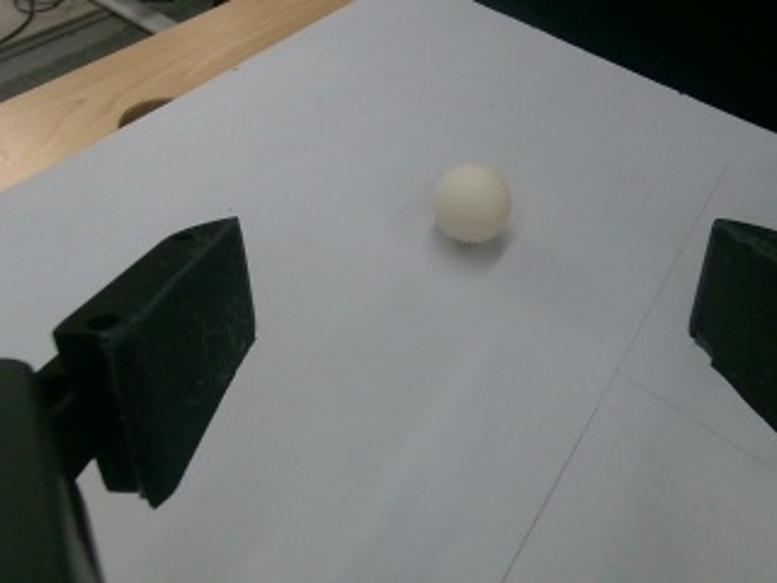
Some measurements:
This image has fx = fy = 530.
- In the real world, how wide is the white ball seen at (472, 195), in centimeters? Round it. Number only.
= 4
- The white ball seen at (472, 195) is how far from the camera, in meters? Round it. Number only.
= 0.25
